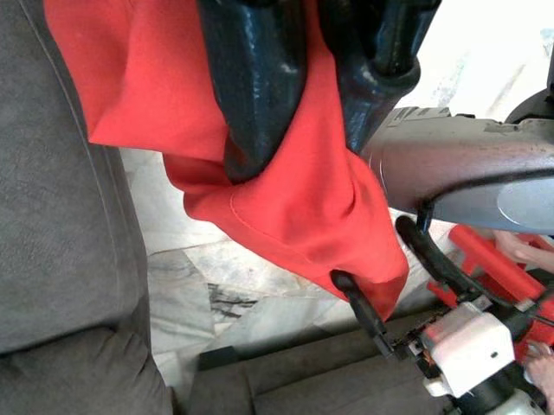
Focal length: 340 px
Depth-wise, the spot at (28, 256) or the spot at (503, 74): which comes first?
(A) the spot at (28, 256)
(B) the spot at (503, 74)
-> (A) the spot at (28, 256)
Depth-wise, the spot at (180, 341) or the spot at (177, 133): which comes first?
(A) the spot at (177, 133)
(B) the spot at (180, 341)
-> (A) the spot at (177, 133)
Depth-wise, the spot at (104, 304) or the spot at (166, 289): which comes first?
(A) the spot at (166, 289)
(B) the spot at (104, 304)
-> (B) the spot at (104, 304)
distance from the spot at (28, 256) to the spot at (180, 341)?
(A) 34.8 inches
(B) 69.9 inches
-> (A) 34.8 inches
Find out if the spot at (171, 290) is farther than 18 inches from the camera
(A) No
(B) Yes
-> (B) Yes
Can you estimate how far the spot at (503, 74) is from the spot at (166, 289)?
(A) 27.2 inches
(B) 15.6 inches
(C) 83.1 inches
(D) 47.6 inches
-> (D) 47.6 inches
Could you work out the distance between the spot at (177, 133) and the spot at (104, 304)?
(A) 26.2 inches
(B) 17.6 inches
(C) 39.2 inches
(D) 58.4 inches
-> (B) 17.6 inches
